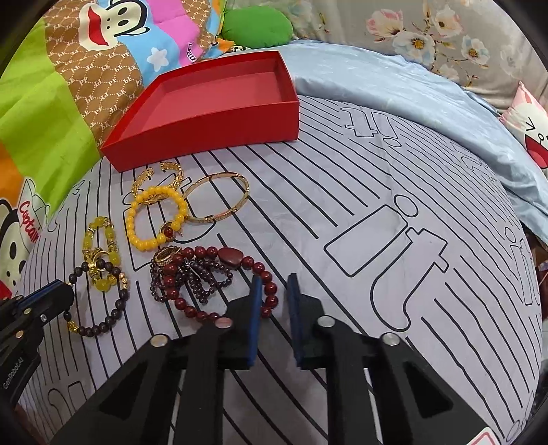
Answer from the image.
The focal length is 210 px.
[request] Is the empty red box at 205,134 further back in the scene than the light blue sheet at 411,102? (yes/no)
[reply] No.
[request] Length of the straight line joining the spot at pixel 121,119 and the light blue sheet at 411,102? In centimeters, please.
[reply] Around 47.4 cm.
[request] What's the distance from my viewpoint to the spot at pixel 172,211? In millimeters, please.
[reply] 168 mm.
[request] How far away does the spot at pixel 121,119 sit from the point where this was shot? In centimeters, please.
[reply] 21.2 cm or so.
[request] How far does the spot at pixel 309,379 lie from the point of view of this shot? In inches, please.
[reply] That's 3.7 in.
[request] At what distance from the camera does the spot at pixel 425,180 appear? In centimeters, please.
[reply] Approximately 18.4 cm.
